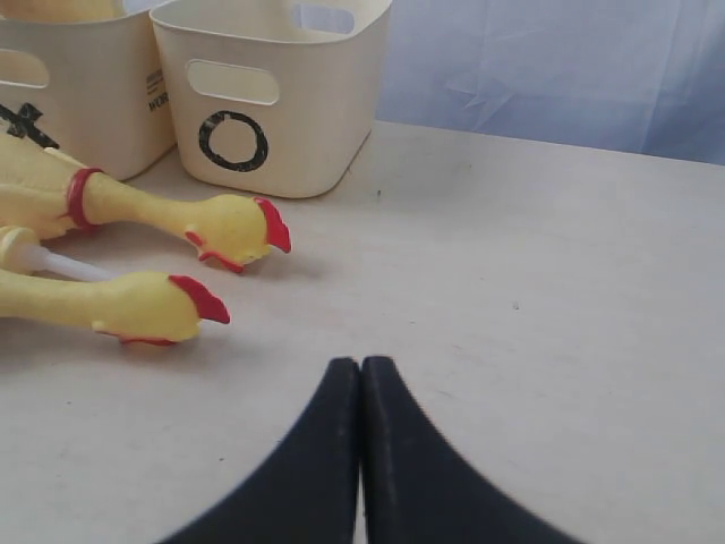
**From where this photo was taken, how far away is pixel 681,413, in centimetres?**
34.2 centimetres.

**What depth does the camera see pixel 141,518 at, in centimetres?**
27.1 centimetres.

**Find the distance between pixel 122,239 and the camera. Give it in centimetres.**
44.9 centimetres.

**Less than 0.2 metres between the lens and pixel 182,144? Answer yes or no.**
No.

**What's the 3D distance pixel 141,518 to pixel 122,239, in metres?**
0.240 metres.

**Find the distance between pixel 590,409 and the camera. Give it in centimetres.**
34.0 centimetres.

